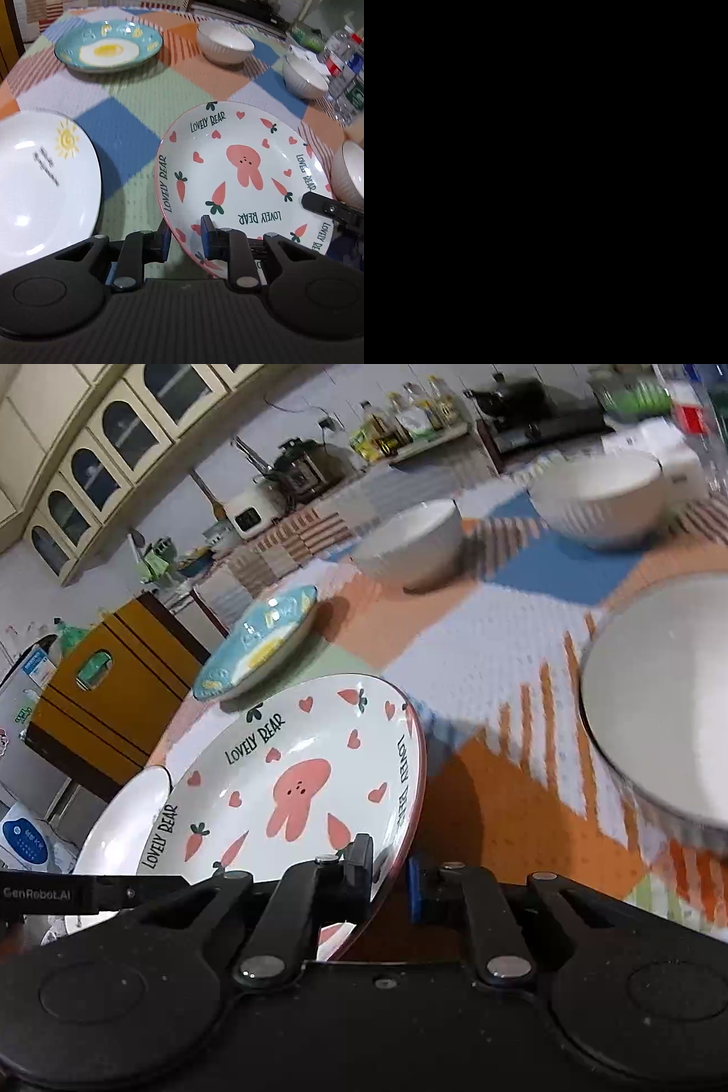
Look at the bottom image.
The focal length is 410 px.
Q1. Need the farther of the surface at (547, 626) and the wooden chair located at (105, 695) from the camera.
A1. the wooden chair located at (105, 695)

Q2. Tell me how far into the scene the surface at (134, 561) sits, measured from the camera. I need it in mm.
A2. 2197 millimetres

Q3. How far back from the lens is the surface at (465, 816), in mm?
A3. 200 millimetres

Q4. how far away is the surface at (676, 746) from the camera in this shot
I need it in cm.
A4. 13.7 centimetres

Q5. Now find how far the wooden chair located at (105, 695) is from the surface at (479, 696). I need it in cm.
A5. 73.8 centimetres

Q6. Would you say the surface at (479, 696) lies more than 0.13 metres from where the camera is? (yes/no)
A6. yes

